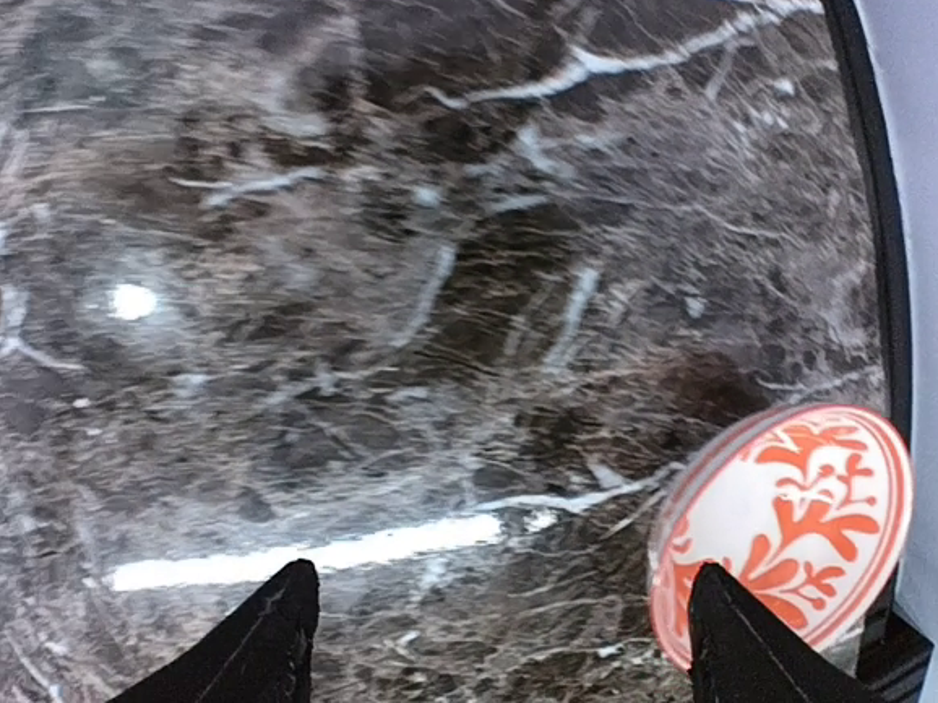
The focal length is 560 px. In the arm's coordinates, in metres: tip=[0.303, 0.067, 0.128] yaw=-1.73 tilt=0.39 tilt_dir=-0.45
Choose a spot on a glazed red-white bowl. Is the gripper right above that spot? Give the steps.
Glazed red-white bowl: pixel (797, 499)
Spot straight below the gripper: (471, 430)
Error right in the picture ≈ 0.136 m
Error up in the picture ≈ -0.036 m
Picture right, in the arm's axes = (cos(yaw), sin(yaw)) = (cos(-1.73), sin(-1.73)) = (-0.159, -0.987)
Picture up, in the arm's axes = (-sin(yaw), cos(yaw)) = (0.987, -0.159)
Move = error right · picture right + error up · picture up = 0.136 · (-0.159, -0.987) + (-0.036) · (0.987, -0.159) = (-0.057, -0.129) m
New position = tip + move = (0.303, 0.067) + (-0.057, -0.129) = (0.246, -0.062) m
Distance to move = √((-0.057)² + (-0.129)²) = 0.141 m
Lined up (within 0.02 m)? 0.141 ≥ 0.02, so no
